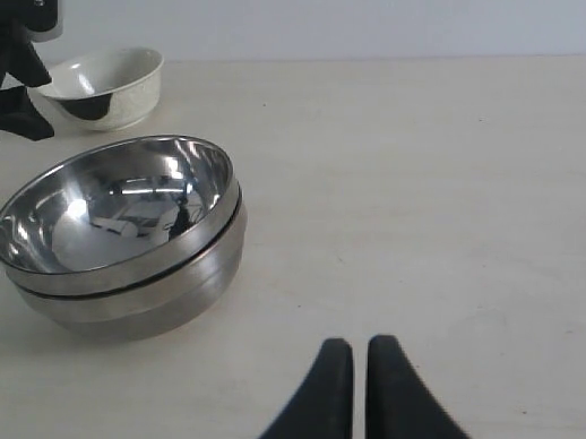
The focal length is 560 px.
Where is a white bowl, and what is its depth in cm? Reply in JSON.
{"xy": [114, 76], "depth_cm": 59.2}
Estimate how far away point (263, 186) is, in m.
0.474
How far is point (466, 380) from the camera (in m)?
0.305
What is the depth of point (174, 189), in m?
0.386
